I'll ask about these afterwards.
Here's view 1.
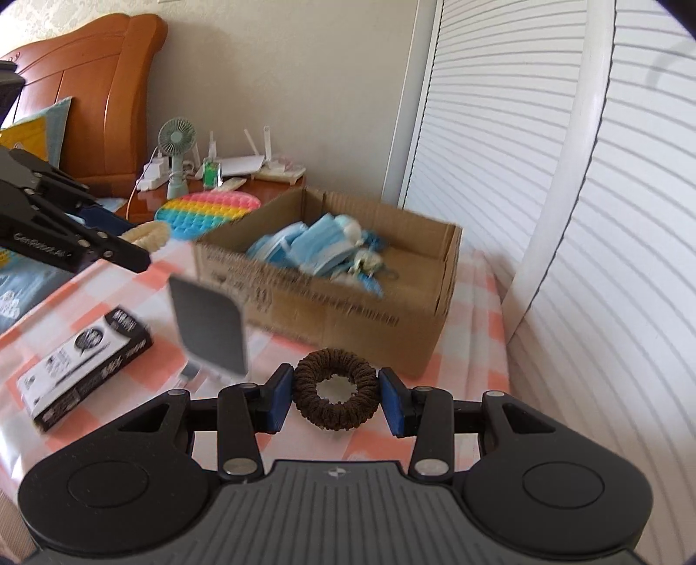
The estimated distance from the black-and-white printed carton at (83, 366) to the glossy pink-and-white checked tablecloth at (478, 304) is 46.0 cm.
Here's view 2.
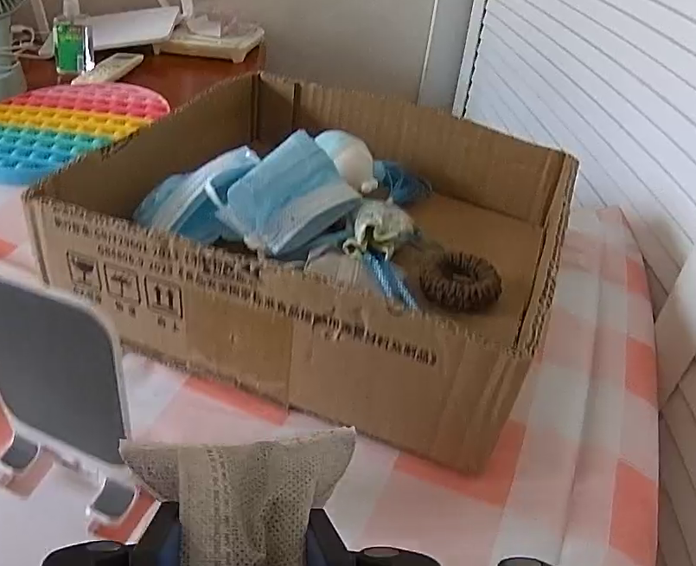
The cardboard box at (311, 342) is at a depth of 27.4 cm.
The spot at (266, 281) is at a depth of 26.4 cm.
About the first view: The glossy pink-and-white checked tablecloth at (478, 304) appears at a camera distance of 40.4 cm.
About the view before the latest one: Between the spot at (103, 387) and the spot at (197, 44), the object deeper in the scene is the spot at (197, 44).
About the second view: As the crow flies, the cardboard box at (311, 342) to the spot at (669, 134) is 37.5 cm.
